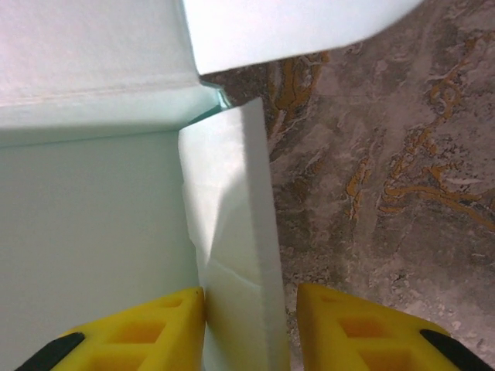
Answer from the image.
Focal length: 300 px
Looking at this wrist-camera photo, should the end effector go up or down to be pointed right at the paper box at 136,200?
=> Shift up, then it points at the paper box at 136,200.
Find the left/right offset of the paper box at 136,200 relative to the tips of the gripper. A rough figure will do.
=> Maybe 40 mm to the left.
How far does the hand have to reach forward to get level with the paper box at 136,200? A rough figure will do.
=> Around 23 mm to go.
